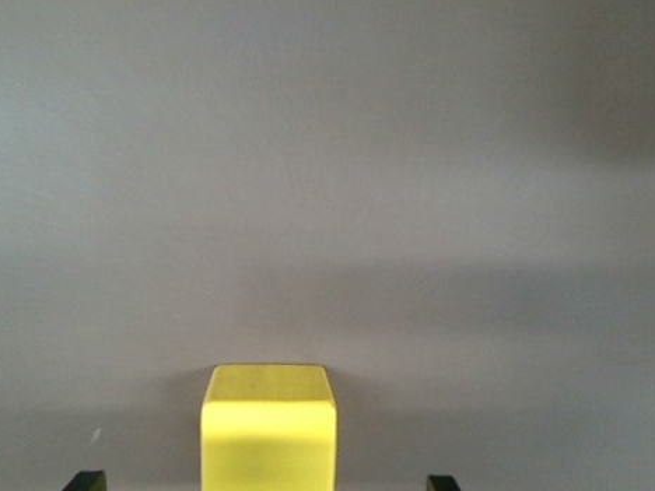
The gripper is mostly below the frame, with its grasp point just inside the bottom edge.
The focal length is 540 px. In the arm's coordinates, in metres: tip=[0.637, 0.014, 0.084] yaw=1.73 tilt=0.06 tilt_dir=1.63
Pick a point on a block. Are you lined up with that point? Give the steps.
Block: at (268, 414)
Spot straight below the gripper: (271, 438)
Error right in the picture ≈ -0.001 m
Error up in the picture ≈ 0.009 m
Picture right, in the arm's axes = (cos(yaw), sin(yaw)) = (cos(1.73), sin(1.73)) = (-0.159, 0.987)
Picture up, in the arm's axes = (-sin(yaw), cos(yaw)) = (-0.987, -0.159)
Move = error right × picture right + error up × picture up = -0.001 × (-0.159, 0.987) + 0.009 × (-0.987, -0.159) = (-0.009, -0.002) m
New position = tip + move = (0.637, 0.014) + (-0.009, -0.002) = (0.628, 0.012) m
Length of the move = √((-0.009)² + (-0.002)²) = 0.009 m
Lined up (within 0.02 m)? 0.009 < 0.02, so yes
